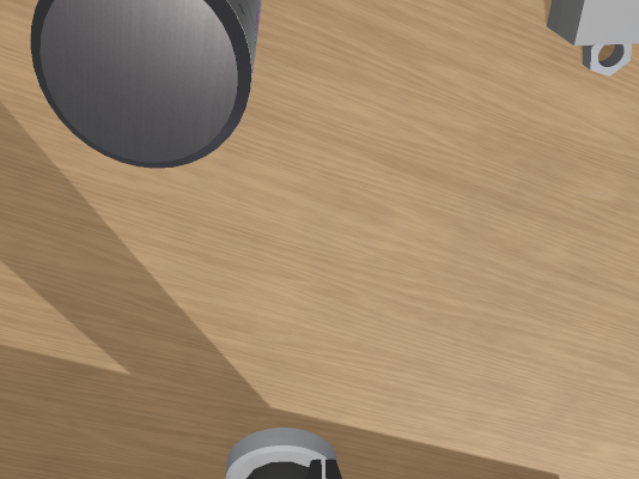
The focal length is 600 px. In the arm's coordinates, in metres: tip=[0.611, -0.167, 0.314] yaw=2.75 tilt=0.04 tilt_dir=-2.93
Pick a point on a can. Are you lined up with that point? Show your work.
Can: pixel (147, 73)
Going straight down, the gripper lands at: (299, 109)
Offset right in the picture ≈ -0.047 m
Offset up in the picture ≈ 0.058 m
Picture right, in the arm's axes = (cos(yaw), sin(yaw)) = (cos(2.75), sin(2.75)) = (-0.924, 0.382)
Picture up, in the arm's axes = (-sin(yaw), cos(yaw)) = (-0.382, -0.924)
Move = offset right * picture right + offset up * picture up = -0.047 * (-0.924, 0.382) + 0.058 * (-0.382, -0.924) = (0.021, -0.072) m
Goal = tip + move = (0.611, -0.167) + (0.021, -0.072) = (0.632, -0.239) m
Distance to move = sqrt(0.021^2 + (-0.072)^2) = 0.075 m
Lined up (within 0.02 m)? 0.075 >= 0.02, so no
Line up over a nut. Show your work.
Nut: pixel (609, 62)
Going straight down, the gripper lands at: (299, 109)
Offset right in the picture ≈ 0.156 m
Offset up in the picture ≈ 0.019 m
Picture right, in the arm's axes = (cos(yaw), sin(yaw)) = (cos(2.75), sin(2.75)) = (-0.924, 0.382)
Picture up, in the arm's axes = (-sin(yaw), cos(yaw)) = (-0.382, -0.924)
Move = offset right * picture right + offset up * picture up = 0.156 * (-0.924, 0.382) + 0.019 * (-0.382, -0.924) = (-0.151, 0.042) m
Goal = tip + move = (0.611, -0.167) + (-0.151, 0.042) = (0.460, -0.125) m
Distance to move = sqrt((-0.151)^2 + 0.042^2) = 0.157 m
Lined up before moving (within 0.02 m)? 0.157 >= 0.02, so no
